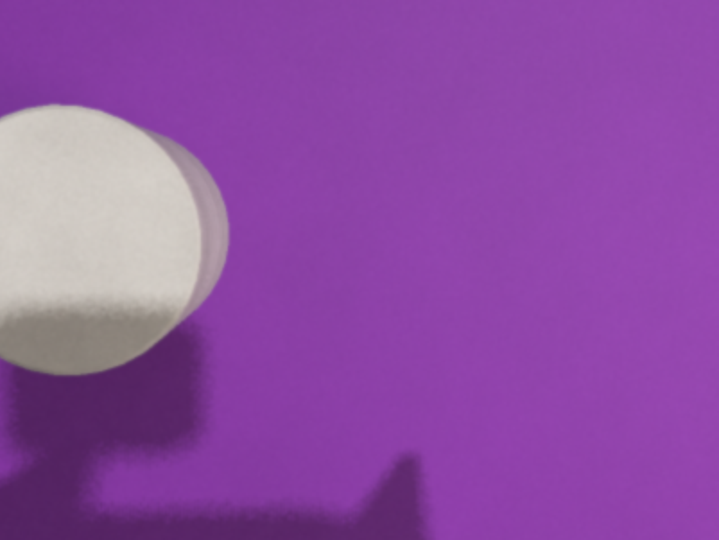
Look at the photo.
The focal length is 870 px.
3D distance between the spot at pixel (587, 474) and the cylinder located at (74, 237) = 15 centimeters
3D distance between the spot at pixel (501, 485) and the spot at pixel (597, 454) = 3 centimeters
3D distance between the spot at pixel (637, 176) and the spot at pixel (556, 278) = 3 centimeters
